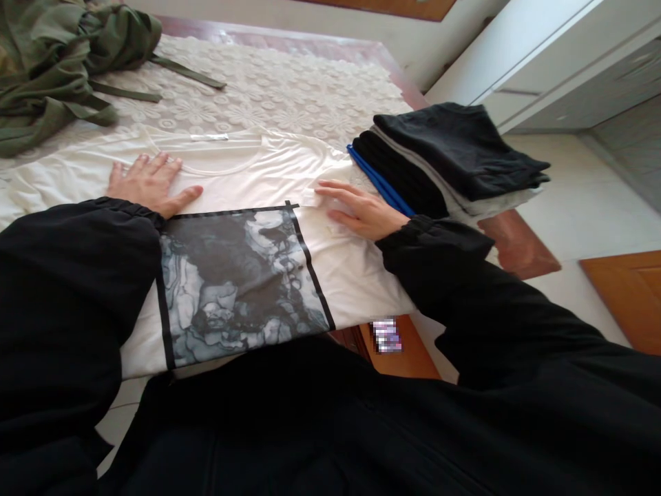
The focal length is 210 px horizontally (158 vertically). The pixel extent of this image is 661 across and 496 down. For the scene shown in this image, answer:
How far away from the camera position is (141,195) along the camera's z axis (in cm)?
22.8

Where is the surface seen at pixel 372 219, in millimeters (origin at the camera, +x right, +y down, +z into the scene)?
(54, -52, 317)

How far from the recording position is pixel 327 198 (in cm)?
37.4

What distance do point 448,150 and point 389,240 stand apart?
9.22 inches

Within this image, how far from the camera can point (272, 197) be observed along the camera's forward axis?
349mm

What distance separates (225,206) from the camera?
1.015 ft

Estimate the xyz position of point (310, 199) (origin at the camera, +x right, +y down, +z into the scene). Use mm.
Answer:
(-35, -107, 354)

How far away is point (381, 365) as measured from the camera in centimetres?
63.1

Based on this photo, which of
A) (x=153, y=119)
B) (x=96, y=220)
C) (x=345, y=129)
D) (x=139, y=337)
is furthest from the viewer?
(x=345, y=129)

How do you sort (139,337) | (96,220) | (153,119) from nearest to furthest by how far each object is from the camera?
(96,220), (139,337), (153,119)

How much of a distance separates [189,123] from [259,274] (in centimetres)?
39.0

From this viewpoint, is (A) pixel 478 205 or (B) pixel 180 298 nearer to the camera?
(B) pixel 180 298

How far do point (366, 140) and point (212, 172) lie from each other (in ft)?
0.992

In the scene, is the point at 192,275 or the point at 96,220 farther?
the point at 192,275

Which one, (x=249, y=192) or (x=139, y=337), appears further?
(x=249, y=192)

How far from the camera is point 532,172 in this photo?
41.4 cm

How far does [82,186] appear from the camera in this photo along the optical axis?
231 millimetres

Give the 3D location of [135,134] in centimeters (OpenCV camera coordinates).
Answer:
(-32.2, -25.5, 29.2)

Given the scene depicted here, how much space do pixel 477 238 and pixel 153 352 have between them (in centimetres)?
43.4

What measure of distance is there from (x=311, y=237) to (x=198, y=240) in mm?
171

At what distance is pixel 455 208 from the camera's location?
0.403 meters

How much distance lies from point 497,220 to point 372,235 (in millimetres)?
358

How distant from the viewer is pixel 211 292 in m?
0.258
